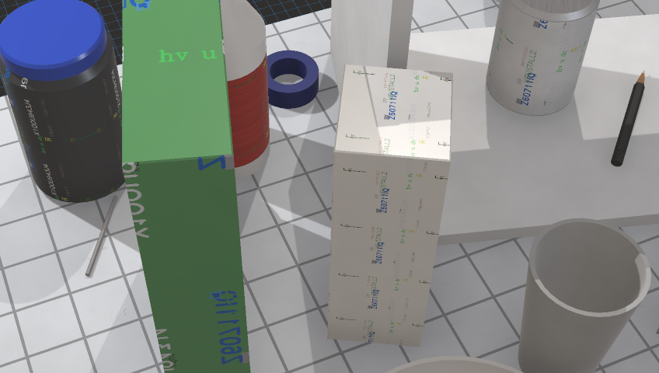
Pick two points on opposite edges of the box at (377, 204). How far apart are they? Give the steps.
True size ≈ 6.5 cm
Edge pixels: (331, 201), (442, 210)
Size in pixels = sqrt((442 - 331)^2 + (210 - 201)^2) = 111 px
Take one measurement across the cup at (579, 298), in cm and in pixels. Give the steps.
True size ≈ 6.8 cm
Edge pixels: (525, 292), (639, 305)
Size in pixels = sqrt((639 - 525)^2 + (305 - 292)^2) = 115 px
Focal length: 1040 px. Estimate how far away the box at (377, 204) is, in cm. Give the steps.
Depth = focal length * true size / size in pixels = 1040 * 6.5 / 111 = 60.9 cm
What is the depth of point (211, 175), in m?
0.484
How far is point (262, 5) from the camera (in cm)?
230.3
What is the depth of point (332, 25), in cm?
89.0
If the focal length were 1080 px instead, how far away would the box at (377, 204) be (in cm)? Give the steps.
Depth = focal length * true size / size in pixels = 1080 * 6.5 / 111 = 63.2 cm
